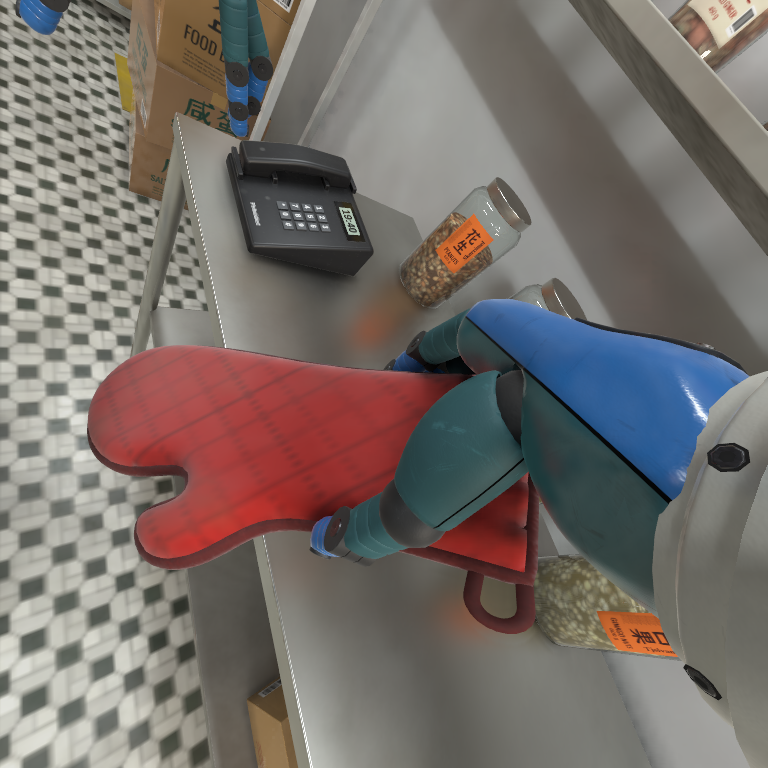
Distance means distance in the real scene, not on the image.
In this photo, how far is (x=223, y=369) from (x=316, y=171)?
0.487 metres

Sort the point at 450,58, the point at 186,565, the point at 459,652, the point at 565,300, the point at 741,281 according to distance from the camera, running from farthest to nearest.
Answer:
1. the point at 450,58
2. the point at 741,281
3. the point at 565,300
4. the point at 459,652
5. the point at 186,565

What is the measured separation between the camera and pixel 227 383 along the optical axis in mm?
197

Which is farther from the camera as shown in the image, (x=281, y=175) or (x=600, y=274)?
(x=600, y=274)

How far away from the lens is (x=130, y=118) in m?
1.467

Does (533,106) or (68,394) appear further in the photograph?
(68,394)

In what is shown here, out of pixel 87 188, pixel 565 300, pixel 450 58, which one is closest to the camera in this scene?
pixel 565 300

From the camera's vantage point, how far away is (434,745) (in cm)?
36.4

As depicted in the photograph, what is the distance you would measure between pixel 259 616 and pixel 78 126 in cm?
195.8

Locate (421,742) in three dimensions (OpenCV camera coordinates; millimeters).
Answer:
(40, 385, 357)

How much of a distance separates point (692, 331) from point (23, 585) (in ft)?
5.077

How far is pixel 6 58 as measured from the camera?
1299 millimetres

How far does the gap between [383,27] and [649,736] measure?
78.45 inches

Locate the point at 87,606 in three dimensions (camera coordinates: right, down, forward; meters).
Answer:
(-0.748, 0.561, 0.839)

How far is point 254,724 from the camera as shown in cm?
63.5

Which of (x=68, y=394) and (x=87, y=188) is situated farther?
(x=87, y=188)

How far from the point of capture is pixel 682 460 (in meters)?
0.048

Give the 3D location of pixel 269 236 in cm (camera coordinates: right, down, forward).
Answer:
(-17.1, -22.0, 49.5)

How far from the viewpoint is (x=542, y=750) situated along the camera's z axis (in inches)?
17.62

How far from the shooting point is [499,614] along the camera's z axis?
19.73 inches

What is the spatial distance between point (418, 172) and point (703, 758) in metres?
1.443

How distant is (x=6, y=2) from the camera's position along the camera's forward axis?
4.593 ft
